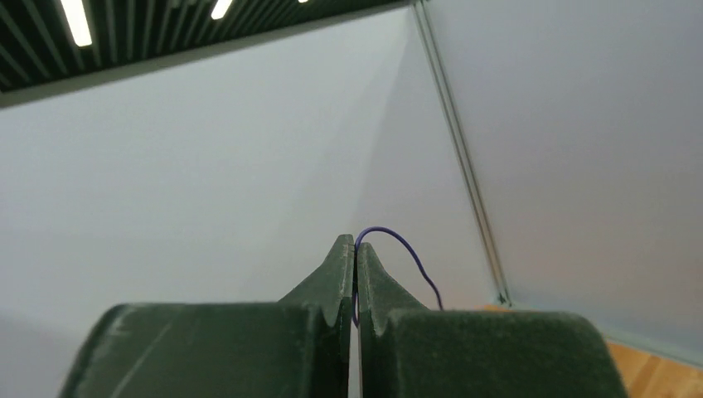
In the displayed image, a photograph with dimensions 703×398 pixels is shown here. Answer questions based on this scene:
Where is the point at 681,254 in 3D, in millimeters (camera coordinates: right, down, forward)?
(685, 111, 750)

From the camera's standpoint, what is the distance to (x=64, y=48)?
283.8 centimetres

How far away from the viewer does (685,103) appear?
64.4 cm

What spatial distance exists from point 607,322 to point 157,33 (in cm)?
353.5

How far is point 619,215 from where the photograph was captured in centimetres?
81.1

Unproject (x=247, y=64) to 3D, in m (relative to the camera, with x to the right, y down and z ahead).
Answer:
(-0.214, -0.269, 0.692)

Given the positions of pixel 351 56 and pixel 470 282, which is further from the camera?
pixel 470 282

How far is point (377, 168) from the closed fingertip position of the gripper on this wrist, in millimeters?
752

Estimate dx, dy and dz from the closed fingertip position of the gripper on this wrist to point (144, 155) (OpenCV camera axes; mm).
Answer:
(-368, -100, 465)

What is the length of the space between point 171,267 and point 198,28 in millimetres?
3106

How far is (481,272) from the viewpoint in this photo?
1.153 m

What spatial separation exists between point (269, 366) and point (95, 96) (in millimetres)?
698

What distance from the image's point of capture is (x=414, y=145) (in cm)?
95.5

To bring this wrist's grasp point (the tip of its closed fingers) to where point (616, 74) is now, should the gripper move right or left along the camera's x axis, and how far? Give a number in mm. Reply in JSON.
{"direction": "right", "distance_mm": 515}

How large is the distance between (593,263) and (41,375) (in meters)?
1.164

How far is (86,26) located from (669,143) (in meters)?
3.418

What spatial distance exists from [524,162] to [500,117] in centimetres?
13.4

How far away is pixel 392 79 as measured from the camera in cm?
89.2

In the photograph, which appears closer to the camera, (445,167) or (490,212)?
(445,167)

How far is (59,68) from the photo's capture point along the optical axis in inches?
118.06

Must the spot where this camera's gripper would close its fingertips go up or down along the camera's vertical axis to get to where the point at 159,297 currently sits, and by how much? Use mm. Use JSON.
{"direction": "down", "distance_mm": 153}

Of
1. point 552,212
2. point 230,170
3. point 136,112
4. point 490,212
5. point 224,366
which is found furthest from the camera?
point 490,212

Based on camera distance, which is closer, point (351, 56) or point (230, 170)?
point (230, 170)

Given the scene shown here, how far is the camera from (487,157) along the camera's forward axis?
3.361ft

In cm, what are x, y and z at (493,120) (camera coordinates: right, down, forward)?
(36.4, -22.0, 95.8)

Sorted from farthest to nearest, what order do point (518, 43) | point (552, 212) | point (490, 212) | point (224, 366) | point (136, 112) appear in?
point (490, 212), point (552, 212), point (518, 43), point (136, 112), point (224, 366)

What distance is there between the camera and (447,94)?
100.7 centimetres
